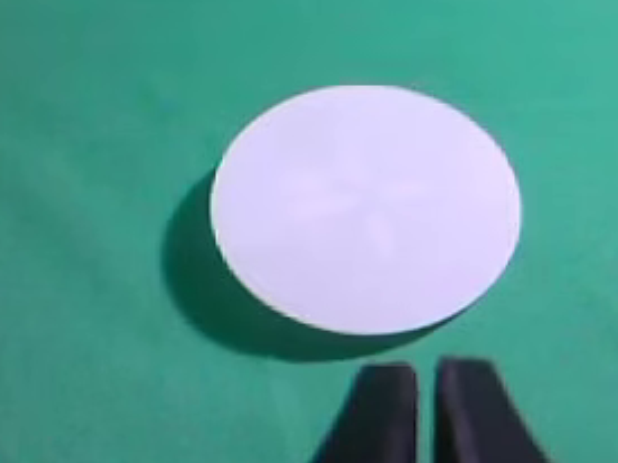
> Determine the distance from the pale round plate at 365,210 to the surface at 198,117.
around 3.7 in
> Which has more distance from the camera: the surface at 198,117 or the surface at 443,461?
the surface at 198,117
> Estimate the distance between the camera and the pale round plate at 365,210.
around 16.6 in
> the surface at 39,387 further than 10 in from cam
yes
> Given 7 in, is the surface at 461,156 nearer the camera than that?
no
